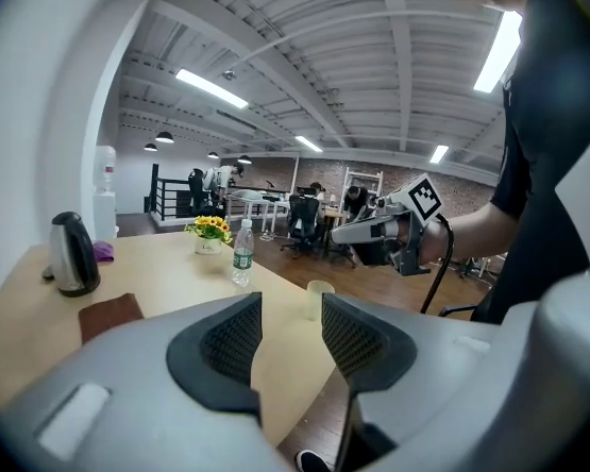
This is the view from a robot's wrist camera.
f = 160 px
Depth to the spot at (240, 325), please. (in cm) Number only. 7.8
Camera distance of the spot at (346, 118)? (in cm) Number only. 307.4
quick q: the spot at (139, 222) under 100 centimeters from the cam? no
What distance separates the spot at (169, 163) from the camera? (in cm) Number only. 420.7
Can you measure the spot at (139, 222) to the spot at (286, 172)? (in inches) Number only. 171.4
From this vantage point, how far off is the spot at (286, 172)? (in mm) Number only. 4941
